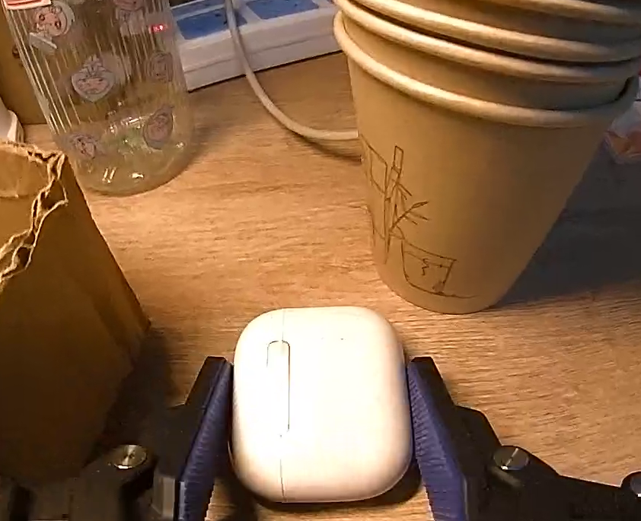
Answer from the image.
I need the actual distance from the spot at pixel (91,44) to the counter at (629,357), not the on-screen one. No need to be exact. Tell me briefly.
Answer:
That's roughly 8 in.
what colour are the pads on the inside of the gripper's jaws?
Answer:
dark blue or purple
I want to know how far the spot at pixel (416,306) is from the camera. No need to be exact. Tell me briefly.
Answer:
Roughly 6 in from the viewpoint.
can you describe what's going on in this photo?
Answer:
a gripper with dark jaws is holding a small rounded case over a wood-grain surface. a stack of paper cups, a clear patterned container and a piece of cardboard sit around it. a cable and what looks like a power strip are in the background.
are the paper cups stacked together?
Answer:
yes, they are
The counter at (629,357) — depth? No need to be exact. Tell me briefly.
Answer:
Around 5 in.
